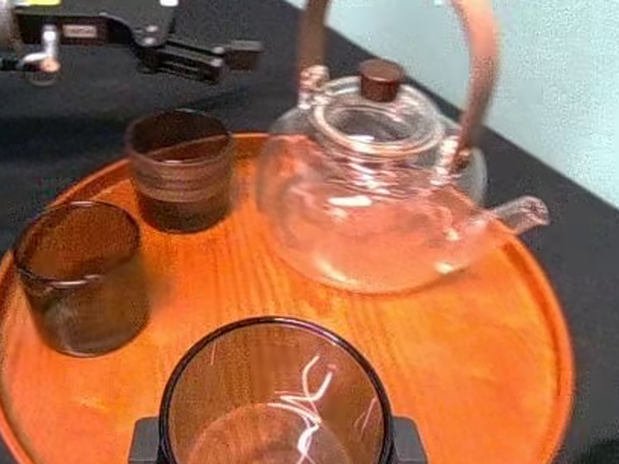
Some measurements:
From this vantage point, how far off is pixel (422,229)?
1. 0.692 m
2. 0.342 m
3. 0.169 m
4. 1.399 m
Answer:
2
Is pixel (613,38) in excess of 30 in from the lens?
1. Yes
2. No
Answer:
2
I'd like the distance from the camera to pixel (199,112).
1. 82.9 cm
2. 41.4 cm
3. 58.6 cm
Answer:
2
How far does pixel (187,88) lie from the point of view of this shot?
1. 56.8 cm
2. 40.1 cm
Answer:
1
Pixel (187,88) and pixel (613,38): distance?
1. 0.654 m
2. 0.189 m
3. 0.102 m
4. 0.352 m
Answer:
4
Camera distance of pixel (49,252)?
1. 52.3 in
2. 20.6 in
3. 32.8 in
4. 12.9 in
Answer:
4
